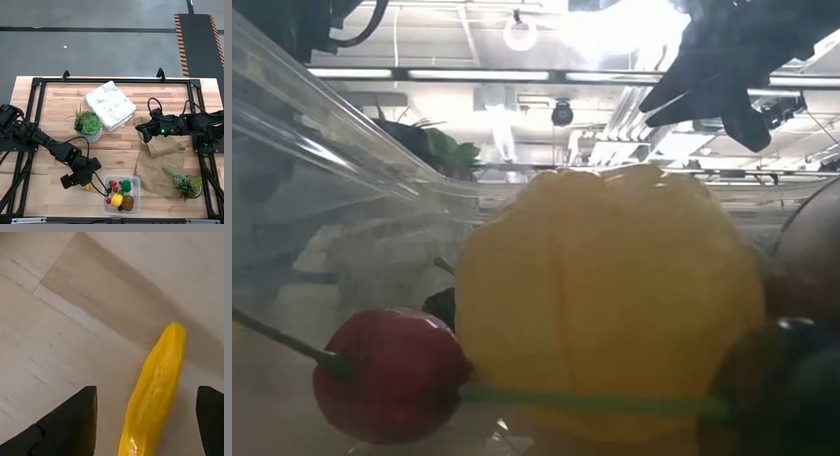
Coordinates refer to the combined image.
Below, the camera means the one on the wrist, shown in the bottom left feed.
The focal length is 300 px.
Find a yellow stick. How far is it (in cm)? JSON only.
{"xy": [150, 405], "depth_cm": 11.2}
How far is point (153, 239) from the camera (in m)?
0.139
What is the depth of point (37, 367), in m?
0.128
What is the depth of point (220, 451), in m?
0.087
